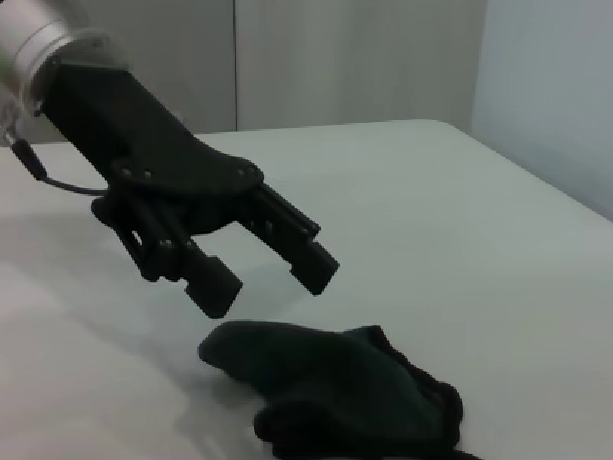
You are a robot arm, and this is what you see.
Okay, how far behind the rag at <339, 392> does the surface at <331, 307> sit? Measure in centimetres.
11.0
what is distance of the surface at <377, 24> to the camera
Measure in centimetres.
142.7
So how much further back is the surface at <423, 37> than the surface at <126, 159>, then? Measure in centimetres.
89.6
What's the range from the camera to the surface at <150, 74>? Measure in centimetres.
201.6
Taking depth into account, what's the distance between the rag at <339, 392> and the surface at <377, 24>? Measure in centimetres.
107.0
